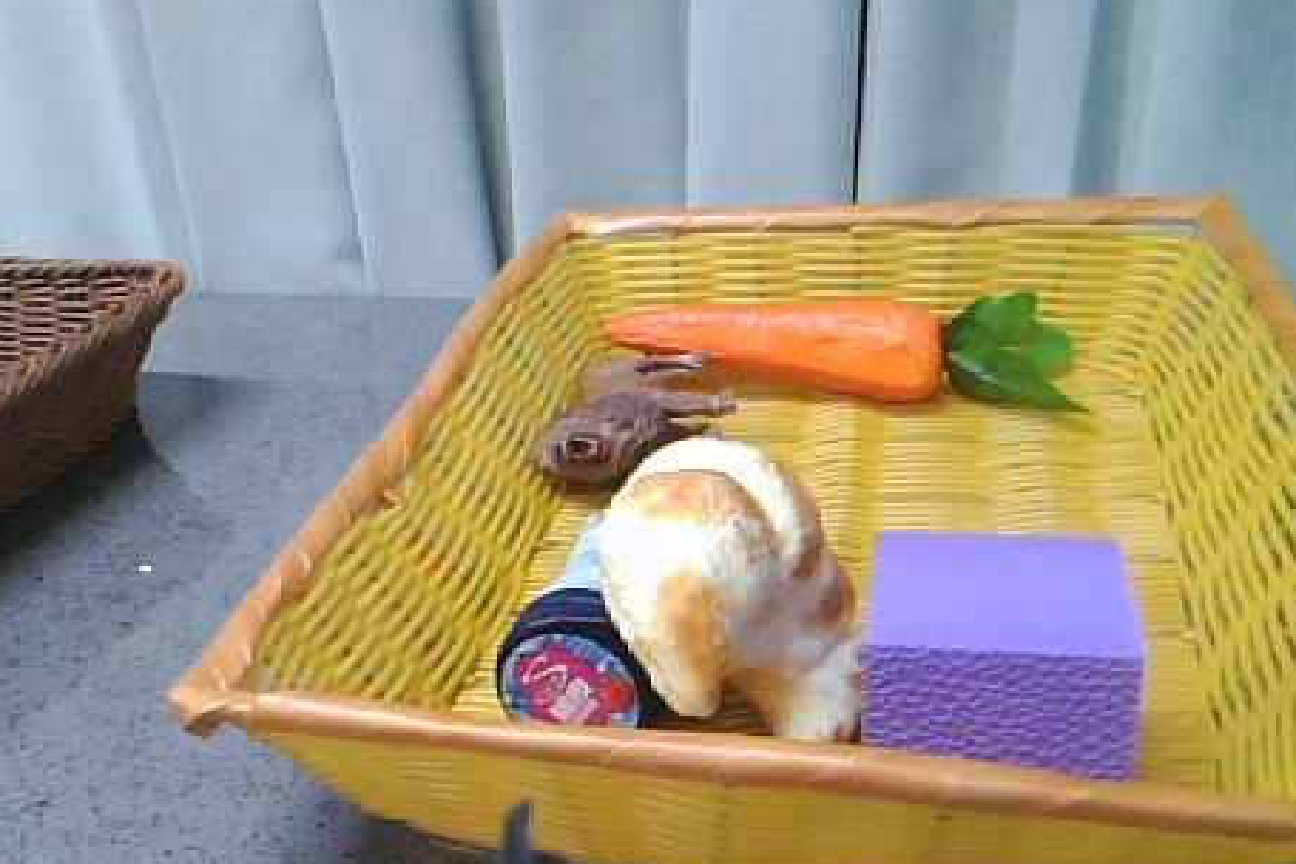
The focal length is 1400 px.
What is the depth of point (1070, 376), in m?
0.583
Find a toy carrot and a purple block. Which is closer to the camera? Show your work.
Toy carrot: pixel (856, 345), depth ≈ 56.2 cm
Purple block: pixel (1001, 638), depth ≈ 32.3 cm
Comparison: 32.3 < 56.2
Closer: purple block
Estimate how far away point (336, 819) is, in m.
0.400
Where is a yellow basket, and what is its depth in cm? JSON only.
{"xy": [1229, 459], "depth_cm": 45.8}
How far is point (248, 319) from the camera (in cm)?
81.2
